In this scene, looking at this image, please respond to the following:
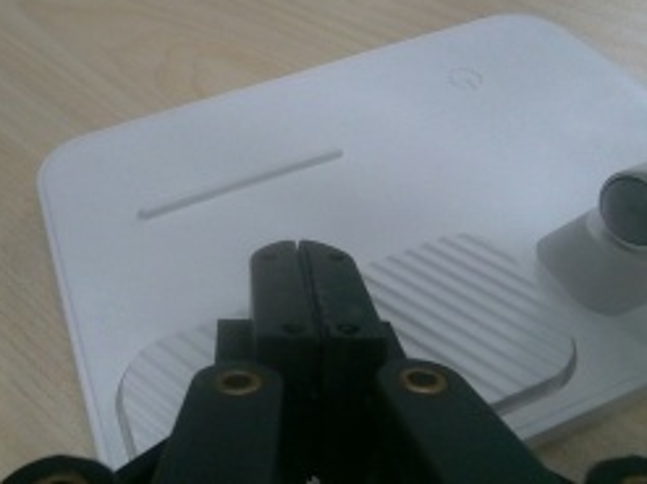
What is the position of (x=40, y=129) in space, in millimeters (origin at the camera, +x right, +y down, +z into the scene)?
(-94, -38, 179)

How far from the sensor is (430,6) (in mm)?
231

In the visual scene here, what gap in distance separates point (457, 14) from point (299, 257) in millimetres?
159

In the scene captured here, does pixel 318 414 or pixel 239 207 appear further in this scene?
pixel 239 207

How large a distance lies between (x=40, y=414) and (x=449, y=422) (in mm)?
99

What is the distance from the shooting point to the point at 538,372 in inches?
4.06

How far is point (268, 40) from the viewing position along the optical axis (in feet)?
0.702

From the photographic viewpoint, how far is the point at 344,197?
0.488 ft

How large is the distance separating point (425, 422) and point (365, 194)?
9.0 cm

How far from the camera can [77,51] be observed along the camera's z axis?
205mm

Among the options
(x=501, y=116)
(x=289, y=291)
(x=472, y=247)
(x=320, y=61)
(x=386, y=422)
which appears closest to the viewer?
(x=386, y=422)

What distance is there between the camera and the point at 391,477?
6.9 centimetres

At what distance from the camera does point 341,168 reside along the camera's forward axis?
15.7cm

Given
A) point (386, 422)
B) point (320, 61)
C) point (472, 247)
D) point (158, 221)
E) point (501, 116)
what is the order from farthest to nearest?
point (320, 61) → point (501, 116) → point (158, 221) → point (472, 247) → point (386, 422)

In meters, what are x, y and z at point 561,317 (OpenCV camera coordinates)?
(0.045, 0.015, 0.117)

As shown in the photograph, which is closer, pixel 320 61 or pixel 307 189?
pixel 307 189

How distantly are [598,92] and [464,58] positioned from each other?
42 millimetres

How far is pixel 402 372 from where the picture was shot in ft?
0.247

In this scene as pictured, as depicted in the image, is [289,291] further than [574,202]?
No

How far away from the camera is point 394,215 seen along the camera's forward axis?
0.144 m

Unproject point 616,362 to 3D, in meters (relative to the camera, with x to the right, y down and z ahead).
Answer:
(0.059, 0.024, 0.123)

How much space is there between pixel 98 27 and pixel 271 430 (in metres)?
0.204
